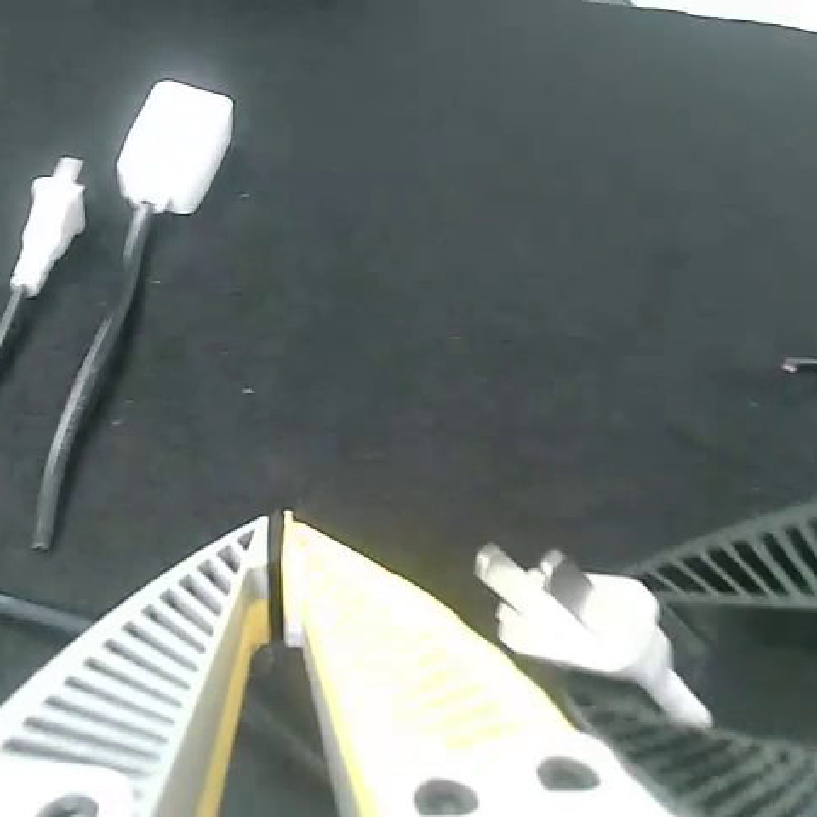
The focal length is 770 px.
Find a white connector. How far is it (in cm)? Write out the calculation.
Position in the image: (179, 135)
Endpoints: (129, 133), (219, 163)
Span in the image = √((219 - 129)² + (163 - 133)²) = 95 px
True span ≈ 3.5 cm
Distance from the camera = focal length × true span / span in the image = 770 × 3.5 / 95 = 28.4 cm
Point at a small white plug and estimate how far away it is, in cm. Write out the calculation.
Position in the image: (55, 222)
Endpoints: (27, 221), (77, 232)
Span in the image = √((77 - 27)² + (232 - 221)²) = 51 px
True span ≈ 1.7 cm
Distance from the camera = focal length × true span / span in the image = 770 × 1.7 / 51 = 25.7 cm
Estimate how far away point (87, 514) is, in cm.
22.7
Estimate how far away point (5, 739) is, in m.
0.079
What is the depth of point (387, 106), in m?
0.358
